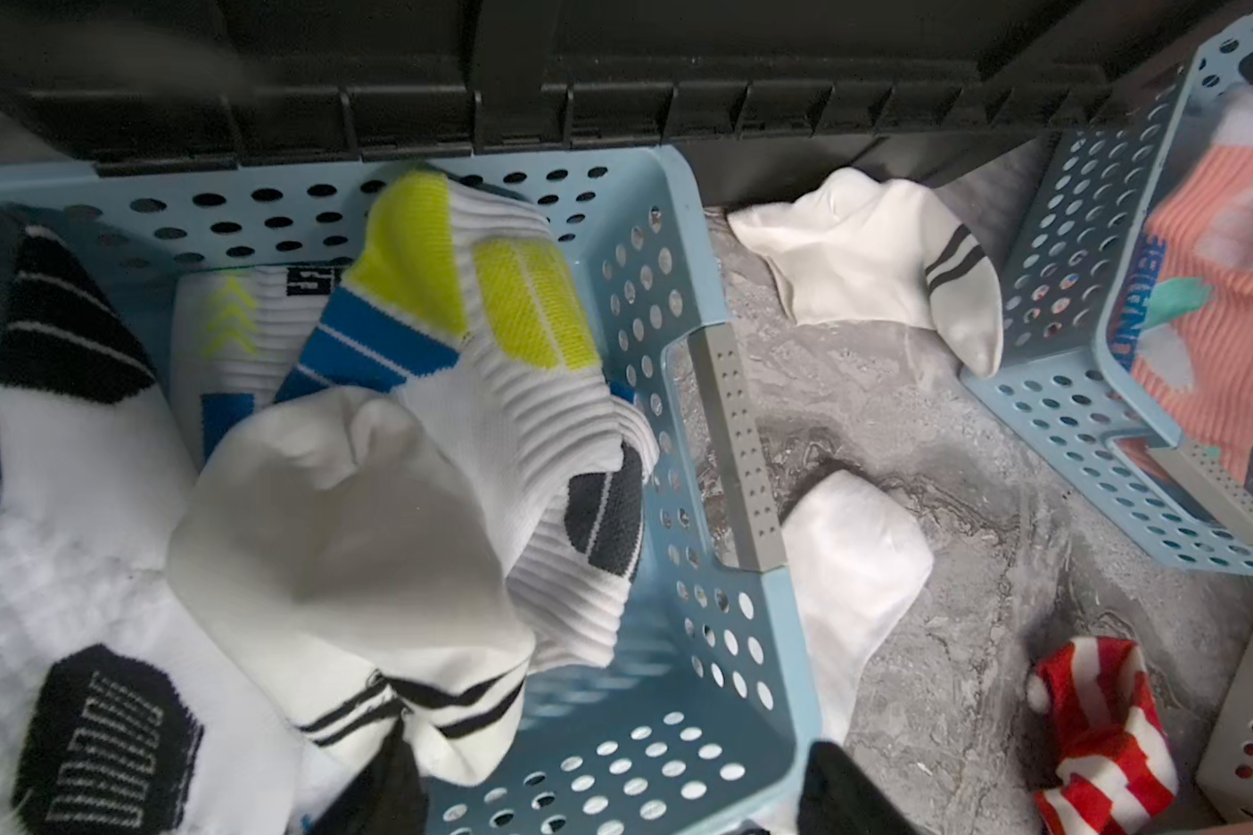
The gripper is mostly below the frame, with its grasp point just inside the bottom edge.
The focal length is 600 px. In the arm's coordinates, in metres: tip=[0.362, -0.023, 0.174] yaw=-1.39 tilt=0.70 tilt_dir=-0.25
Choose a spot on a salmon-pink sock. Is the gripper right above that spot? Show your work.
Salmon-pink sock: pixel (1248, 315)
Where the gripper would land: (524, 678)
Gap right in the picture ≈ 0.400 m
Gap up in the picture ≈ 0.149 m
Picture right, in the arm's axes = (cos(yaw), sin(yaw)) = (cos(-1.39), sin(-1.39)) = (0.180, -0.984)
Picture up, in the arm's axes = (-sin(yaw), cos(yaw)) = (0.984, 0.180)
Move = gap right * picture right + gap up * picture up = 0.400 * (0.180, -0.984) + 0.149 * (0.984, 0.180) = (0.219, -0.367) m
Goal = tip + move = (0.362, -0.023) + (0.219, -0.367) = (0.581, -0.390) m
Length of the move = sqrt(0.219^2 + (-0.367)^2) = 0.427 m
Lined up (within 0.02 m)? 0.427 >= 0.02, so no
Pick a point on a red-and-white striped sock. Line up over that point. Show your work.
Red-and-white striped sock: pixel (1088, 686)
Where the gripper would land: (524, 678)
Gap right in the picture ≈ 0.323 m
Gap up in the picture ≈ -0.039 m
Picture right, in the arm's axes = (cos(yaw), sin(yaw)) = (cos(-1.39), sin(-1.39)) = (0.180, -0.984)
Picture up, in the arm's axes = (-sin(yaw), cos(yaw)) = (0.984, 0.180)
Move = gap right * picture right + gap up * picture up = 0.323 * (0.180, -0.984) + (-0.039) * (0.984, 0.180) = (0.020, -0.325) m
Goal = tip + move = (0.362, -0.023) + (0.020, -0.325) = (0.382, -0.348) m
Length of the move = sqrt(0.020^2 + (-0.325)^2) = 0.326 m
Lined up before moving (within 0.02 m)? 0.326 >= 0.02, so no
